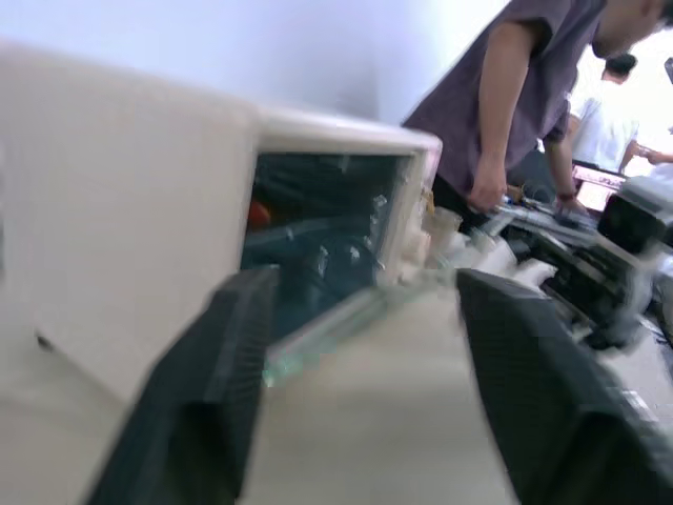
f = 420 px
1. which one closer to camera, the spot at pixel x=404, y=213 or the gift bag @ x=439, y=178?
I can't spot any gift bag.
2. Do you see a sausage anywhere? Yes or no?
No.
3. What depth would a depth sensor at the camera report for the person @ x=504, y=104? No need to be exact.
872mm.
